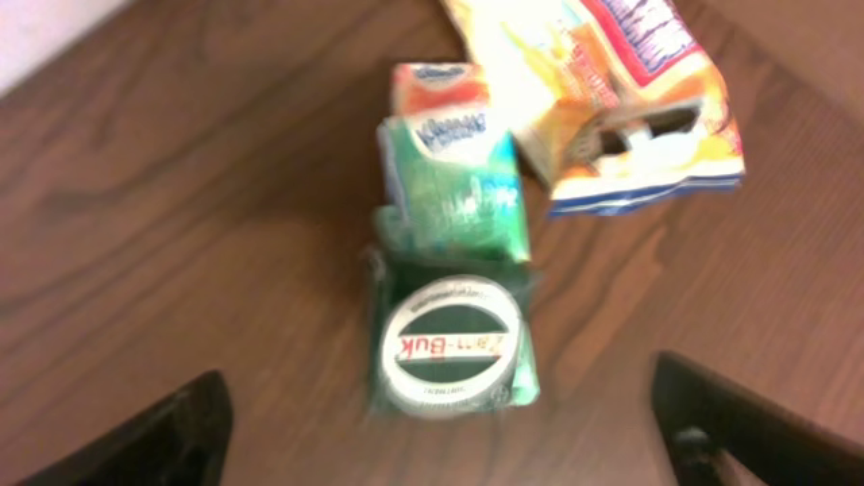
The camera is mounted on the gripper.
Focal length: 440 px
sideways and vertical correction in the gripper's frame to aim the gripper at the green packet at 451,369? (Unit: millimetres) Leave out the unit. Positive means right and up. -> 9, -52
